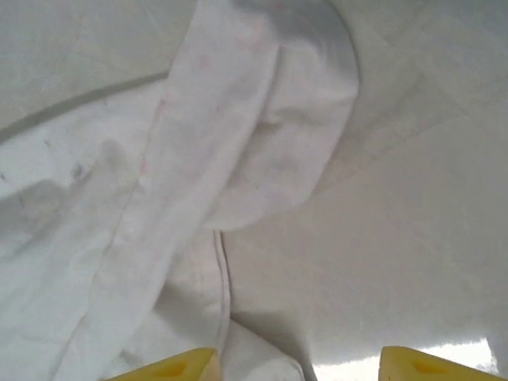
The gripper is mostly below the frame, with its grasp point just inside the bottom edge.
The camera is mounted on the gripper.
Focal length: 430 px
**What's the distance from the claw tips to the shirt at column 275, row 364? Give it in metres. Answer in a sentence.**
The distance from the fingertips to the shirt at column 275, row 364 is 0.168 metres.

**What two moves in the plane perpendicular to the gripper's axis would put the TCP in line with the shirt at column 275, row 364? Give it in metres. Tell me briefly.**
It's 0.012 metres to the left and 0.121 metres down.

